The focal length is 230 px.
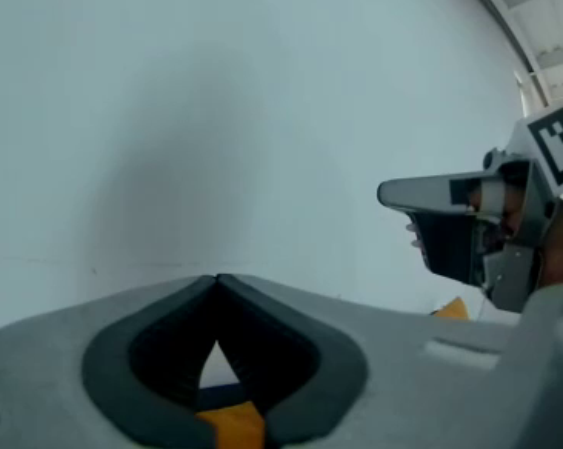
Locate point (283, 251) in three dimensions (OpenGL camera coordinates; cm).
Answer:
(0.6, -5.8, -52.1)

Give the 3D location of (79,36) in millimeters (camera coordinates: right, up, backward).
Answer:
(-368, 345, -231)

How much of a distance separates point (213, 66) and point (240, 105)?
0.100m

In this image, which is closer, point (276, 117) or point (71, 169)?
point (71, 169)

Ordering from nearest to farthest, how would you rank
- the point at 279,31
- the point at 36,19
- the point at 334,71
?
the point at 36,19 < the point at 279,31 < the point at 334,71

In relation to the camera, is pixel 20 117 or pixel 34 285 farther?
pixel 34 285

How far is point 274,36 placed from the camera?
435mm

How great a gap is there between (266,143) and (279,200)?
123mm

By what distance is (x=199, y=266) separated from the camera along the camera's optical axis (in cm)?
43.6

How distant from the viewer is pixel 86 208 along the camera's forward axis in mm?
317

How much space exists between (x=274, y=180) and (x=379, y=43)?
0.603 meters

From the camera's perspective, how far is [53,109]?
24.6 centimetres

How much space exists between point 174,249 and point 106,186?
0.172 m

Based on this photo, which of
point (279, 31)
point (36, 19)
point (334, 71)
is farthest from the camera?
point (334, 71)

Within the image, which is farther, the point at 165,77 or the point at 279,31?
the point at 279,31

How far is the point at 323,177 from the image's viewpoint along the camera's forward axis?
0.546 m

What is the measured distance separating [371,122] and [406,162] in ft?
0.634

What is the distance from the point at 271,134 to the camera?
46.6cm

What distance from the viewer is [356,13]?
0.558 metres

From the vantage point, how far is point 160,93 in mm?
340

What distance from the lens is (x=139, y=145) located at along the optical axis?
1.120 feet

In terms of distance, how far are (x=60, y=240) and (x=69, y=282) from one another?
82 mm

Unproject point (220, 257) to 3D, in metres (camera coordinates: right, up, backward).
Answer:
(-0.117, -0.068, -0.455)
